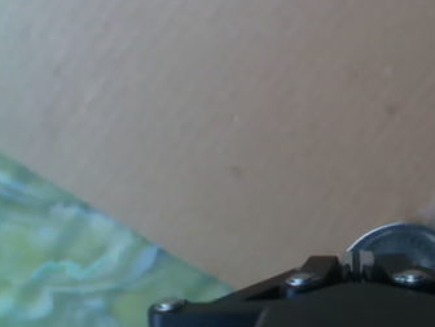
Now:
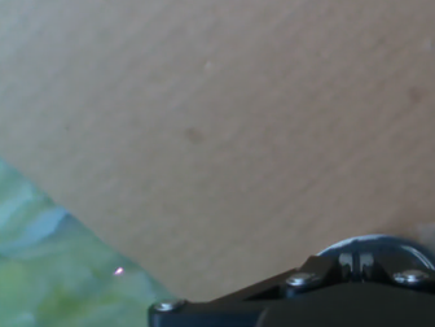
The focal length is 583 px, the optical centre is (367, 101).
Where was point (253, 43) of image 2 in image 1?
[263, 97]
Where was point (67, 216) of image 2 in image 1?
[160, 250]
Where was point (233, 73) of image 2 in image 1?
[254, 121]
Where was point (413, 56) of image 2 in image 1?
[381, 81]
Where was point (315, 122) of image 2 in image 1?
[321, 145]
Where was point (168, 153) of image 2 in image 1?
[221, 189]
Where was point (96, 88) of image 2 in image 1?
[162, 152]
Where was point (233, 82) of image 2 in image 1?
[255, 128]
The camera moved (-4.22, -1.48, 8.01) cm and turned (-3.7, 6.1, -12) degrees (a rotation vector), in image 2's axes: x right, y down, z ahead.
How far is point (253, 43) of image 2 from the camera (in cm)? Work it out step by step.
Match in image 1: (263, 97)
Lens distortion: small
Without the rotation = (263, 97) rotated by (3.7, -6.1, 12) degrees = (205, 30)
Parallax in x = 205 - 253 = -48 px
Pixels from centre = 205 - 367 = -162 px
Depth = (focal length · move right - pixels from centre · move ahead) / parallax = (583 · (-4.22) - (-162) · 8.01) / (-48) = (-2460.26 - (-1297.62)) / (-48) = -1162.64 / (-48) = 24.2 cm
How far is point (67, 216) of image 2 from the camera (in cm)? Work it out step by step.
Match in image 1: (160, 250)
Lens distortion: small
Without the rotation = (160, 250) rotated by (3.7, -6.1, 12) degrees = (67, 163)
Parallax in y = 163 - 216 = -53 px
Pixels from centre = 163 - 101 = 62 px
Depth = (focal length · move down - pixels from centre · move ahead) / parallax = (583 · (-1.48) - 62 · 8.01) / (-53) = (-862.84 - 496.62) / (-53) = -1359.46 / (-53) = 25.7 cm
